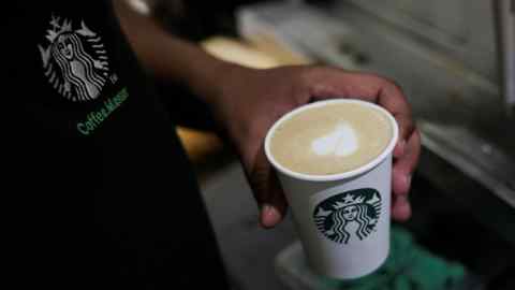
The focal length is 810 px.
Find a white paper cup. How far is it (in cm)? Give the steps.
Location: (336, 213)
Edge pixels: (325, 101), (351, 277)
Apparent span = √((351 - 325)² + (277 - 101)²) = 178 px
Actual span ≈ 11.1 cm
Distance = focal length × actual span / apparent span = 810 × 11.1 / 178 = 50.5 cm
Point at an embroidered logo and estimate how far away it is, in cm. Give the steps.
Location: (74, 60)
Edge pixels: (53, 15), (90, 99)
Apparent span = √((90 - 53)² + (99 - 15)²) = 92 px
Actual span ≈ 5.4 cm
Distance = focal length × actual span / apparent span = 810 × 5.4 / 92 = 47.5 cm
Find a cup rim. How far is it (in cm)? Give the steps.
Location: (338, 174)
Edge pixels: (265, 150), (398, 134)
Apparent span = √((398 - 265)² + (150 - 134)²) = 134 px
Actual span ≈ 7.8 cm
Distance = focal length × actual span / apparent span = 810 × 7.8 / 134 = 47.1 cm
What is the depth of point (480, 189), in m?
0.633
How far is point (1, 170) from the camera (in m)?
0.457
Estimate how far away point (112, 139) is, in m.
0.515
